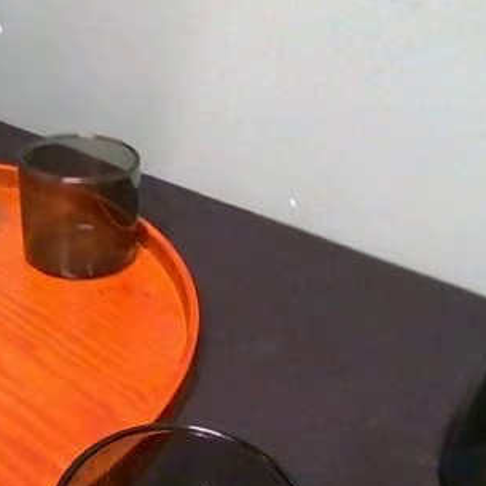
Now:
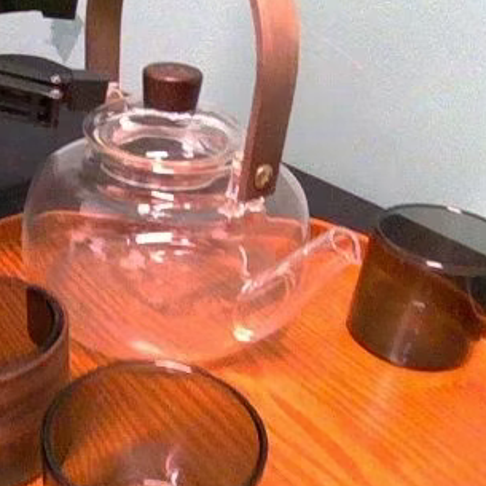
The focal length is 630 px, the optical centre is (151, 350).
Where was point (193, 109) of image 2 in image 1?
out of view
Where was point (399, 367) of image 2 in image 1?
[63, 277]
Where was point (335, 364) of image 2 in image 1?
[5, 281]
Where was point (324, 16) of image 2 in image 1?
out of view
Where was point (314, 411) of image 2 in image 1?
out of view
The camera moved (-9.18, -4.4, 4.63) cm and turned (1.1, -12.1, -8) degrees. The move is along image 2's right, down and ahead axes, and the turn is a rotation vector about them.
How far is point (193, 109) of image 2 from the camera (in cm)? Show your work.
Match in image 1: out of view, so can't triangulate
Depth ≈ 28.2 cm
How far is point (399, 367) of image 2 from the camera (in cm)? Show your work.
Match in image 1: (63, 277)
Lens distortion: small
Without the rotation = (63, 277) rotated by (-1.1, 12.1, 8) degrees = (206, 287)
Disparity in x = 206 - 399 = -193 px
Pixels from centre = 206 - 151 = 55 px
Depth = (focal length × move right - pixels from centre × move ahead) / disparity = (630 × (-9.18) - 55 × 4.63) / (-193) = (-5783.4 - 254.65) / (-193) = -6038.05 / (-193) = 31.3 cm
